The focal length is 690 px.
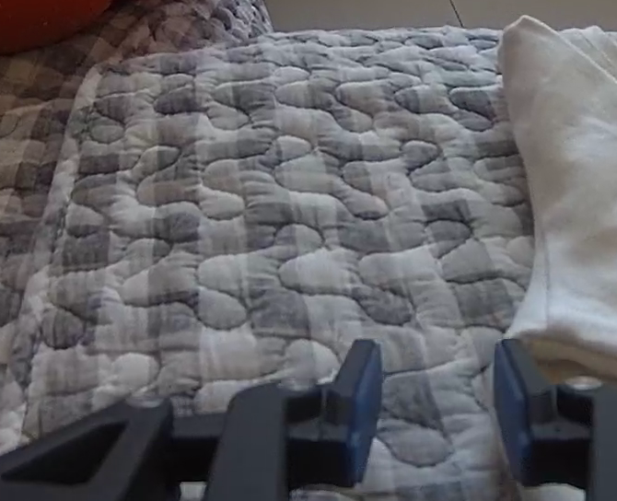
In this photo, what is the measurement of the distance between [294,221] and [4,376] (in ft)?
0.348

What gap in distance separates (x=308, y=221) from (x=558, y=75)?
0.368 ft

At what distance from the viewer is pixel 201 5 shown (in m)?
0.437

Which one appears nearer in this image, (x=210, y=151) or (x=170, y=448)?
(x=170, y=448)

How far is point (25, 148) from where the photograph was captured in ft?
0.870

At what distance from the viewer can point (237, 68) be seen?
0.284 m

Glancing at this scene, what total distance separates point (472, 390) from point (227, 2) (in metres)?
0.381

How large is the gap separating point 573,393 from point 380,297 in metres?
0.108

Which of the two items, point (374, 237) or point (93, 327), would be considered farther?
point (374, 237)

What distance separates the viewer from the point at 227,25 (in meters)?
0.458

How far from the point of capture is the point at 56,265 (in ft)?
0.707

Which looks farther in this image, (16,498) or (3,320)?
(3,320)

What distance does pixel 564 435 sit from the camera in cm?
9.9

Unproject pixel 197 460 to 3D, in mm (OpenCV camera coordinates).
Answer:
(-17, 31, 99)

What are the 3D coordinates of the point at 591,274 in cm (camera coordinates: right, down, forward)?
(8.2, 0.8, 18.8)

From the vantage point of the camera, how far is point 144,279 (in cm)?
20.9

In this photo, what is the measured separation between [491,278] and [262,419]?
0.436 feet

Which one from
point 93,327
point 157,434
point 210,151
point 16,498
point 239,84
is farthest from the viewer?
point 239,84

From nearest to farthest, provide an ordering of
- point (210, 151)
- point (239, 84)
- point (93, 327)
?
1. point (93, 327)
2. point (210, 151)
3. point (239, 84)

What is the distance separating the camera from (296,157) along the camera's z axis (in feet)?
0.818

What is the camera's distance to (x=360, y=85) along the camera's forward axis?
282mm

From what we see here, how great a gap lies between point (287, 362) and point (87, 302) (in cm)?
6.5

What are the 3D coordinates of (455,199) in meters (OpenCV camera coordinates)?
(0.052, -0.018, 0.238)
